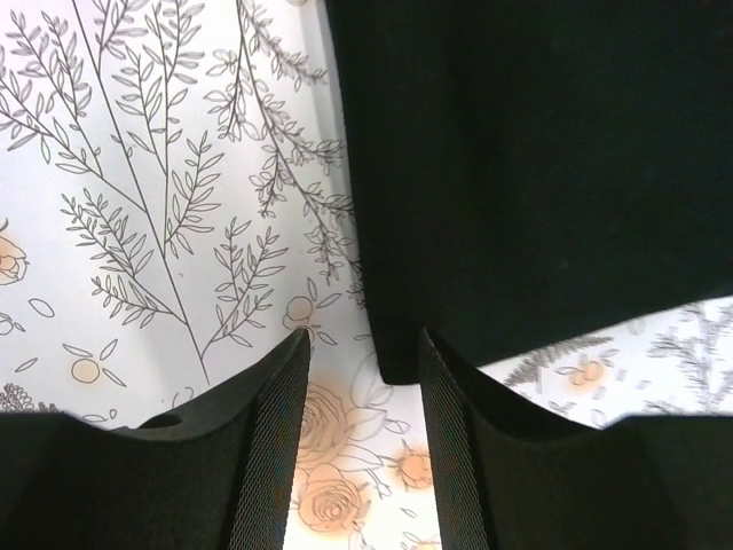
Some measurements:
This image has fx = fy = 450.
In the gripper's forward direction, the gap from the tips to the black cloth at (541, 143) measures five centimetres.
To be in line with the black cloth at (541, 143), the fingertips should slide six centimetres right.
